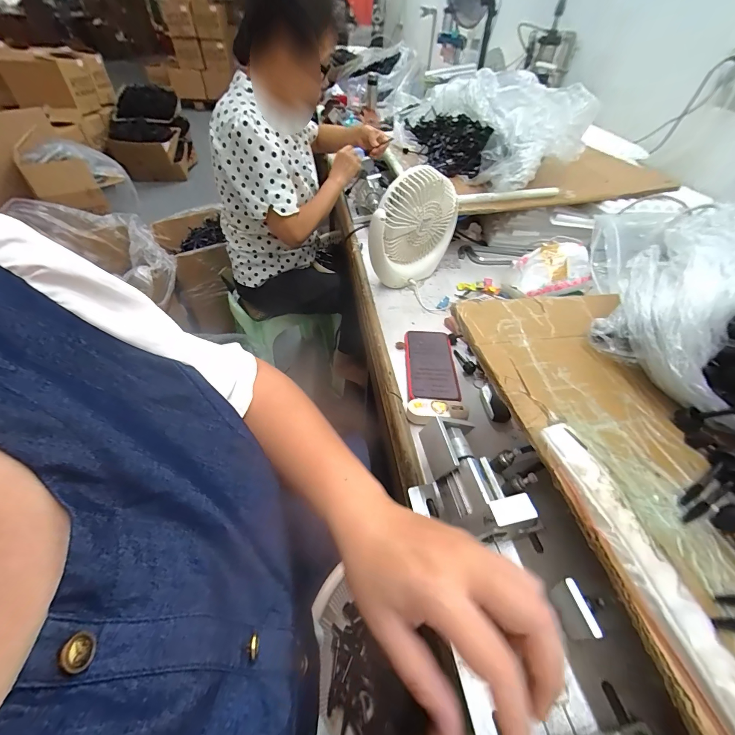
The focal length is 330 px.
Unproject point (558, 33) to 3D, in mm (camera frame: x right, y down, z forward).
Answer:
(848, -1480, 1465)

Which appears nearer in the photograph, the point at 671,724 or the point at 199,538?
the point at 199,538

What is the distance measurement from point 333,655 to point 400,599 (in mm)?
436

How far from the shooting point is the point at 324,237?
1.234 m

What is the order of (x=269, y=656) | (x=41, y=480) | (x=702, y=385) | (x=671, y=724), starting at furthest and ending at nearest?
1. (x=702, y=385)
2. (x=671, y=724)
3. (x=269, y=656)
4. (x=41, y=480)

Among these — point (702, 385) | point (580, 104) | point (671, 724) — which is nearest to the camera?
point (671, 724)

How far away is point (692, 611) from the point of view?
0.211 m

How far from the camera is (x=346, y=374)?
47.91 inches

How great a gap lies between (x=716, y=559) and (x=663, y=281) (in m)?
0.274

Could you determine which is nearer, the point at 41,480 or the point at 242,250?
the point at 41,480

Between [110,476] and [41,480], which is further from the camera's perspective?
[110,476]

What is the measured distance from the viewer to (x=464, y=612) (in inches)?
6.94

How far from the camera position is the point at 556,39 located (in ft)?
4.903

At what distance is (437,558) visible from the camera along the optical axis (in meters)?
0.199

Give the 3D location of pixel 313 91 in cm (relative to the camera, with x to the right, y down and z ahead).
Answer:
(-12.7, -64.9, 77.8)

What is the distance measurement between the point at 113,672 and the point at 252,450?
146 mm

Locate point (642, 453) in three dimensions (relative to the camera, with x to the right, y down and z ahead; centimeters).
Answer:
(25.1, 7.9, 30.2)

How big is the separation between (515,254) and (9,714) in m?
0.958

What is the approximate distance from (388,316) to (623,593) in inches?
20.08

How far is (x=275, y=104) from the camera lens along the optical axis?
863 mm

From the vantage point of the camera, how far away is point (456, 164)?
840mm

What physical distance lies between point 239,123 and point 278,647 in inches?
33.95

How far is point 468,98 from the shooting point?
2.631 ft
